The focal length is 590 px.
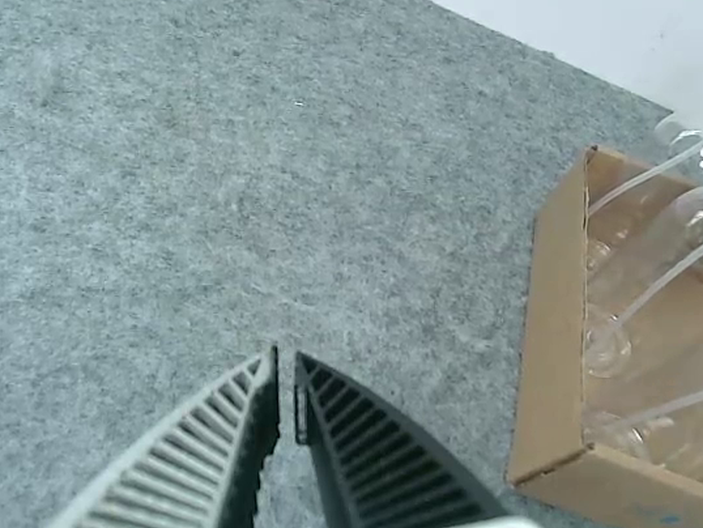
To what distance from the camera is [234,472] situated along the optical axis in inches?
3.85

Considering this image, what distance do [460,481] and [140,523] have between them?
49 mm

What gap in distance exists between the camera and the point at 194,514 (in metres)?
0.09

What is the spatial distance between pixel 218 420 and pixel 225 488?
0.060ft

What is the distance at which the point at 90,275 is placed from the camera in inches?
10.06

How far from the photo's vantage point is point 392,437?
0.346 feet

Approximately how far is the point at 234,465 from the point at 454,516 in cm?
3.7

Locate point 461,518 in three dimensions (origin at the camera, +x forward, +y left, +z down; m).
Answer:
(0.088, -0.016, 0.038)

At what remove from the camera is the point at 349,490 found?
0.10m

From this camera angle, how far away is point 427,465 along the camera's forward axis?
9.9cm

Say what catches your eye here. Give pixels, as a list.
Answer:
- box (558, 360)

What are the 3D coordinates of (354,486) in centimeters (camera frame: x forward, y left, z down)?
(9.7, -0.1, 3.7)

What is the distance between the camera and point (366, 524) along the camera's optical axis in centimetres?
8.9

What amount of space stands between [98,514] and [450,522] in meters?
0.05

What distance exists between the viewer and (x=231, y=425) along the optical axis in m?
0.11
